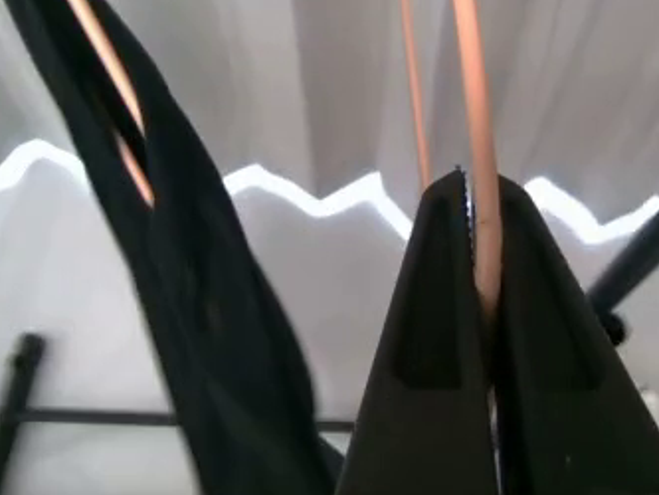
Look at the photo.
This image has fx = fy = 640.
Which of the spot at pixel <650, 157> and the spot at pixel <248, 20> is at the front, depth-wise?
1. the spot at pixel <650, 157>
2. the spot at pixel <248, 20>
2
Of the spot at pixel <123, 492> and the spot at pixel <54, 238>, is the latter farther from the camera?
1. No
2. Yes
2
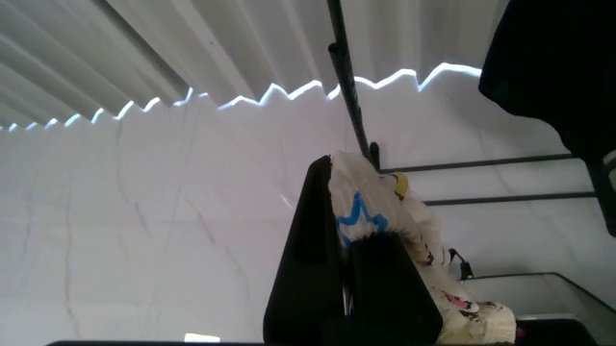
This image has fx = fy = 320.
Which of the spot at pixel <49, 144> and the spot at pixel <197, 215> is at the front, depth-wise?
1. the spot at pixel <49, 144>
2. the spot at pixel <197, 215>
2
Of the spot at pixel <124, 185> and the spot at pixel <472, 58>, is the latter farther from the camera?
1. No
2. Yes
1
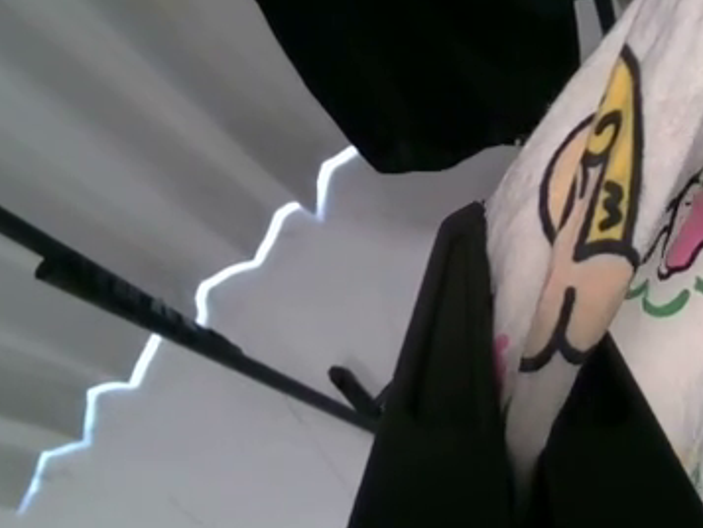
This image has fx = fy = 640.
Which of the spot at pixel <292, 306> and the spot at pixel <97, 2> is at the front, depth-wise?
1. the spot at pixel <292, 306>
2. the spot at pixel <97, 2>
2
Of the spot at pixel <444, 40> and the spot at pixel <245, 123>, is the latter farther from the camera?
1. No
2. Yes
2
